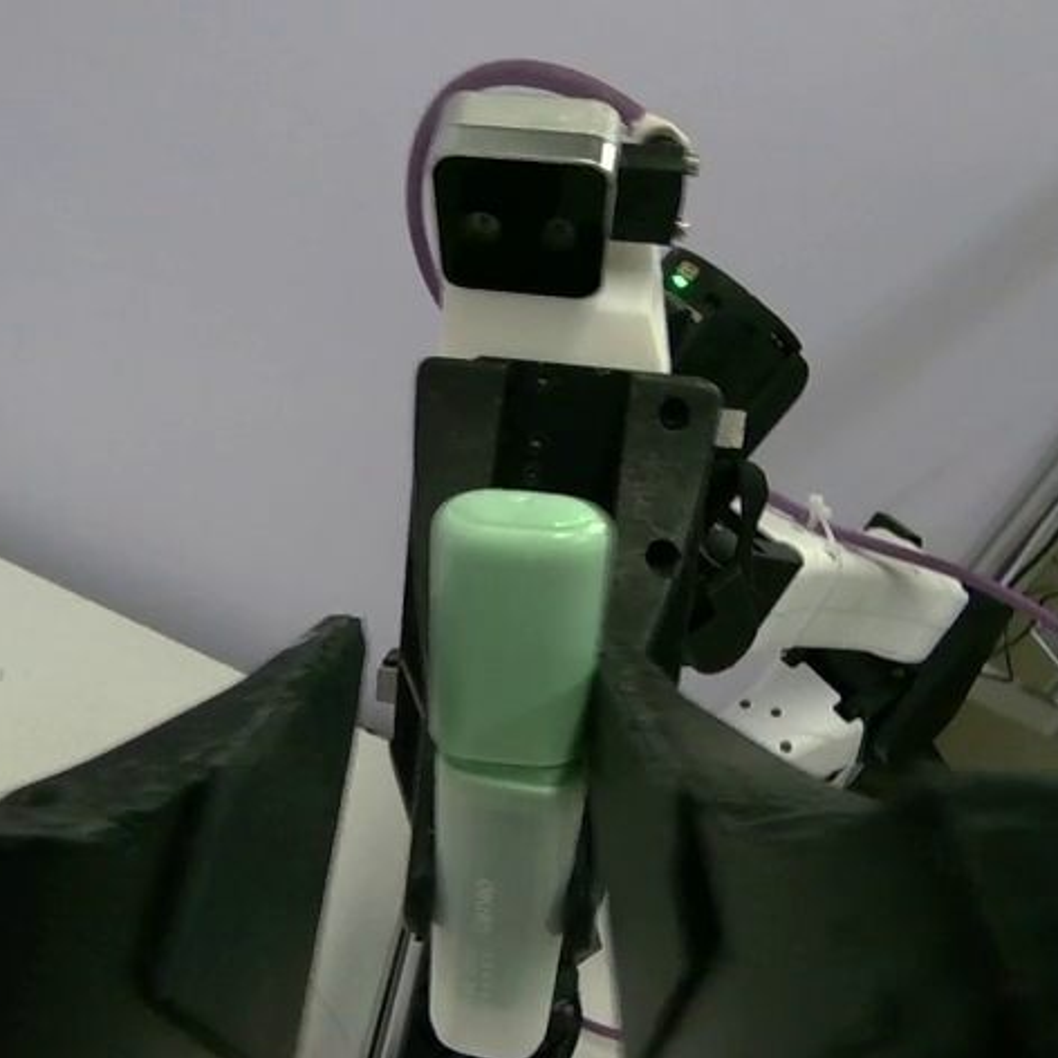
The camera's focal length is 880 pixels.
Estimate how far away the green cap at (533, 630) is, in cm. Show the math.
True size ≈ 2.5 cm
Edge pixels: (429, 622), (601, 636)
Size in pixels = sqrt((601 - 429)^2 + (636 - 622)^2) = 173 px
Depth = focal length * true size / size in pixels = 880 * 2.5 / 173 = 12.7 cm
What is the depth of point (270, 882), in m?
0.09
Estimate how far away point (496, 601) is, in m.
0.12
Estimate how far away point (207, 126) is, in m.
0.64
